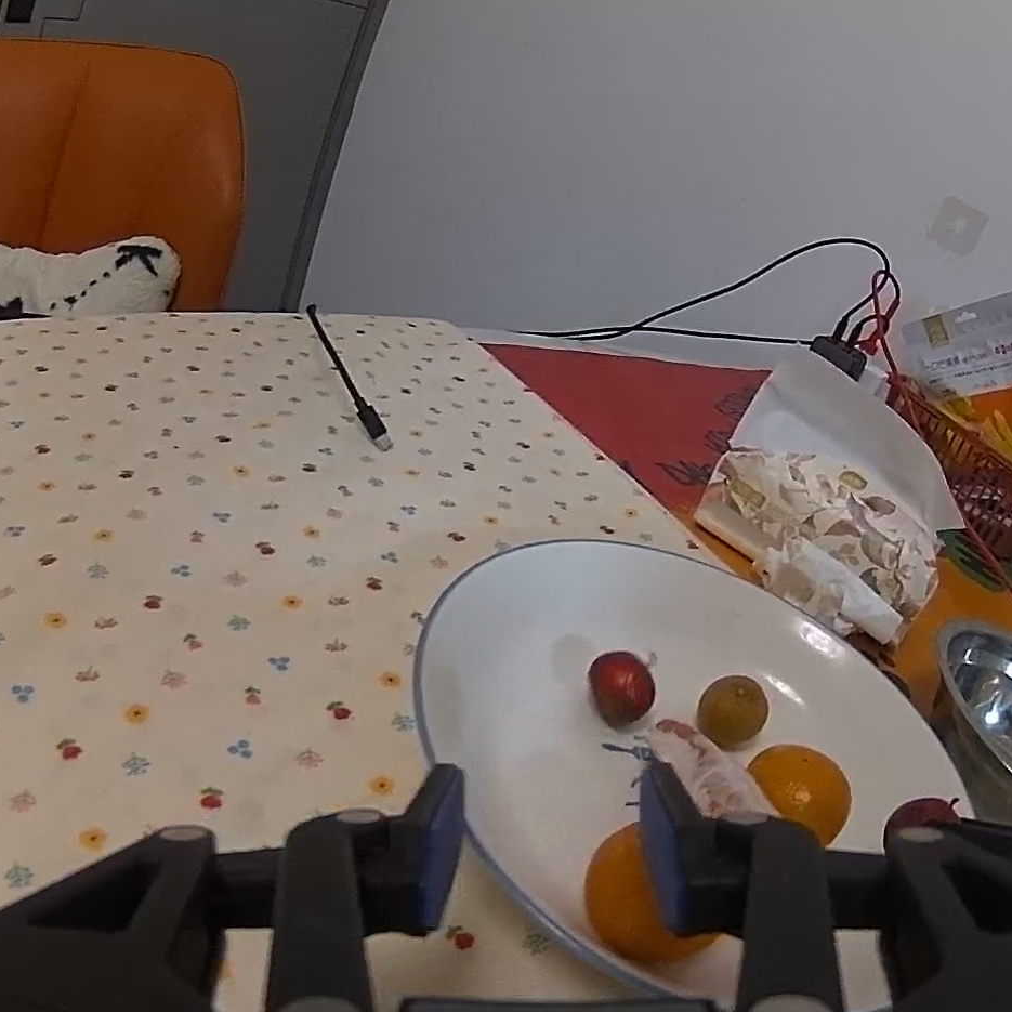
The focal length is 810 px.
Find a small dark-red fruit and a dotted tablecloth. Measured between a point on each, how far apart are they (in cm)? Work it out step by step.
Small dark-red fruit: pixel (622, 687), depth ≈ 27.7 cm
Dotted tablecloth: pixel (79, 540), depth ≈ 26.7 cm
Gap in the image plane ≈ 21.1 cm
Depth gap = 27.7 − 26.7 = 1.0 cm
Total distance = √(gap in the image plane² + depth gap²) = √(21.1² + 1.0²) = 21.1 cm
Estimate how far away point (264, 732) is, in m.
0.236
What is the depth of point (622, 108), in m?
1.014
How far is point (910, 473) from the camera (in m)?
0.406
